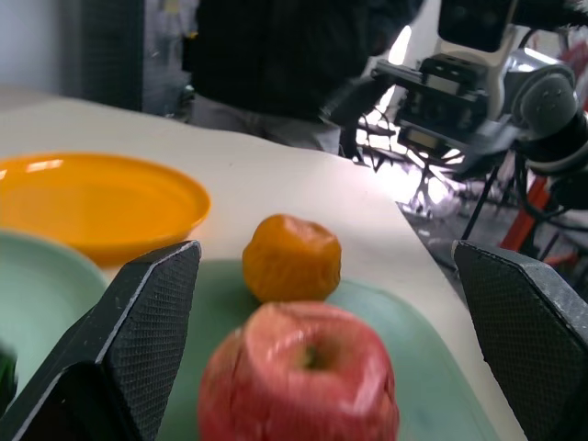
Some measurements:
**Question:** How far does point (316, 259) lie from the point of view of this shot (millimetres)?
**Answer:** Point (316, 259) is at a depth of 233 millimetres.

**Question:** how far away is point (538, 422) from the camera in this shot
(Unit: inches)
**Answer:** The camera sees point (538, 422) at a depth of 2.6 inches.

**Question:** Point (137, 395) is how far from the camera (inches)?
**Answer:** Seen from the camera, point (137, 395) lies at a depth of 2.5 inches.

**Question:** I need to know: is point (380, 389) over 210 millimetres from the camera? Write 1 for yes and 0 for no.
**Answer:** 0

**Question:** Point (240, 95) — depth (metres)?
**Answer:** The depth of point (240, 95) is 0.921 metres.

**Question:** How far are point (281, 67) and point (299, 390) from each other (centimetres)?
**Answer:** The actual distance between point (281, 67) and point (299, 390) is close to 90.8 centimetres.

